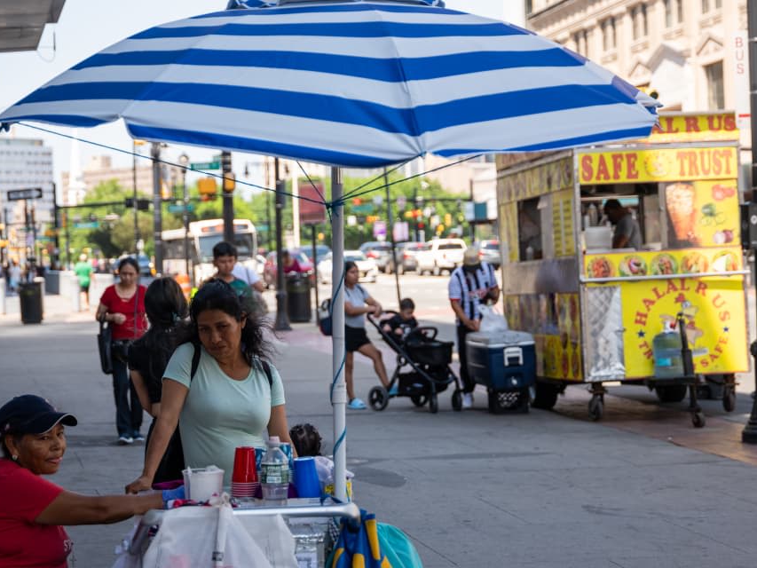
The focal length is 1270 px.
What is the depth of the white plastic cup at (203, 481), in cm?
419.5
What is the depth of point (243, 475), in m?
4.359
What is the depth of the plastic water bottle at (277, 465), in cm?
435.5
